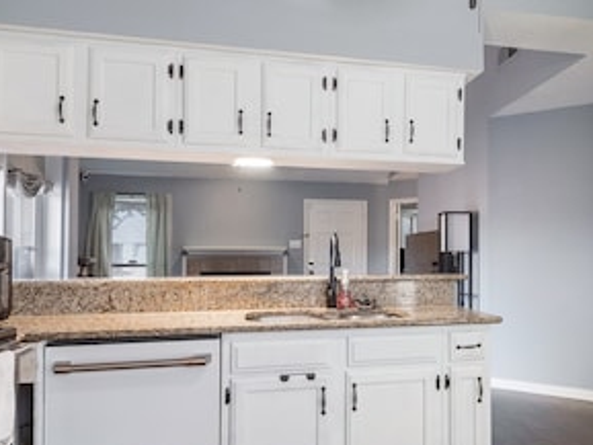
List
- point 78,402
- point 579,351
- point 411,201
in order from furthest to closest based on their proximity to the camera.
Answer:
point 411,201 → point 579,351 → point 78,402

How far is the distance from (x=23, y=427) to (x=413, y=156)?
2.08 m

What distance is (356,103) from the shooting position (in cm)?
298

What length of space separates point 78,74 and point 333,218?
15.8ft

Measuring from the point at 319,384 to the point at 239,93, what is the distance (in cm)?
146

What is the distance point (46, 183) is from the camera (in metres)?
4.10

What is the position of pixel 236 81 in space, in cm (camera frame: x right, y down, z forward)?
(-26, -68, 294)

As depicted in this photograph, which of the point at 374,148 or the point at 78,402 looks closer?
the point at 78,402

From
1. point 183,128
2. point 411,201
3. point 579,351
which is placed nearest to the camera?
point 183,128

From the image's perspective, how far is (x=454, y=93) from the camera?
305 cm

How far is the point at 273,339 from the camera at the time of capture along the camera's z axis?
8.08ft

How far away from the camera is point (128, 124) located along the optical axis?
2859 mm

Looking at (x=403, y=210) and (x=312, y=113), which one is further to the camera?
(x=403, y=210)

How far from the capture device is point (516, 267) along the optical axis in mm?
5026

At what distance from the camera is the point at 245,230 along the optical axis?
7257 mm

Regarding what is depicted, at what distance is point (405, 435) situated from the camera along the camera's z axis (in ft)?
8.17

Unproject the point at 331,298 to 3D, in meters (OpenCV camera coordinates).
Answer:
(0.20, 0.41, 3.04)

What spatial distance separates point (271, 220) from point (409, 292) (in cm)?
432

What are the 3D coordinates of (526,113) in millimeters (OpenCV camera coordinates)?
(2124, -1003, 5014)

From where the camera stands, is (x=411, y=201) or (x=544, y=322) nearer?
(x=544, y=322)

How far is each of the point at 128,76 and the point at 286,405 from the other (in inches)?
66.3

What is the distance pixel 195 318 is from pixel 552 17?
101 inches

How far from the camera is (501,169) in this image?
17.0 feet
